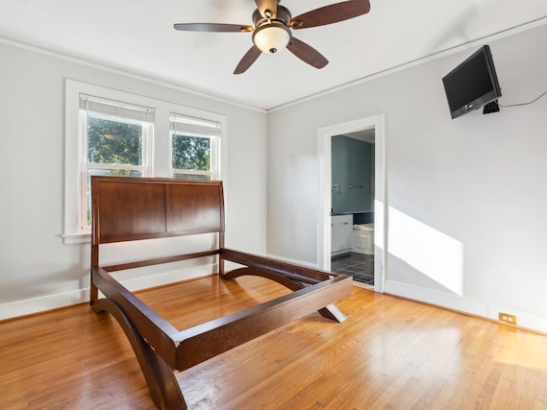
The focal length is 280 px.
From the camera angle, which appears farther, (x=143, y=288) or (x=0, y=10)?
(x=143, y=288)

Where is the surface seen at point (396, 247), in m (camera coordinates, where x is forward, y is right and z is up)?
(3.19, 1.41, -0.48)

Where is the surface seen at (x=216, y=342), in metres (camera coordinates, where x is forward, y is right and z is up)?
(1.47, -0.29, -0.71)

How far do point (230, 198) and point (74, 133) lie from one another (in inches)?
80.1

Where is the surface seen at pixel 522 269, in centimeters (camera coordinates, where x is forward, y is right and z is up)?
(240, 215, -56)

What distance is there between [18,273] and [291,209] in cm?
327

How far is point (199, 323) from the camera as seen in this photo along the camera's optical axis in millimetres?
2574

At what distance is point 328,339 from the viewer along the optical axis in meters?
2.25

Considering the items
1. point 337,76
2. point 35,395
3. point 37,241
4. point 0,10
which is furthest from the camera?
point 337,76

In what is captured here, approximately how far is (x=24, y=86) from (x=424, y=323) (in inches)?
172

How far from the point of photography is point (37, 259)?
282 centimetres

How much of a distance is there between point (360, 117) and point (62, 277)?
3.81 m

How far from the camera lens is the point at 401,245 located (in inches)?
124

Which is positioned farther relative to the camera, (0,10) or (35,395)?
(0,10)

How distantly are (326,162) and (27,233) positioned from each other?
346 cm

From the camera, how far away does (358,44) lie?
2694mm

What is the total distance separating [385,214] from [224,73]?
2521mm

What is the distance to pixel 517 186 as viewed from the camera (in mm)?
2407

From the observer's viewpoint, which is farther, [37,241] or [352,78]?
[352,78]

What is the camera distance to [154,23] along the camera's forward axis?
94.3 inches

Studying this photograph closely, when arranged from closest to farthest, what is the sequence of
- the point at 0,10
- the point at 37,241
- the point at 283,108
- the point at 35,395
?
the point at 35,395 → the point at 0,10 → the point at 37,241 → the point at 283,108

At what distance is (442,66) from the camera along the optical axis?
9.25 ft

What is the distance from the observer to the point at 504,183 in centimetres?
247
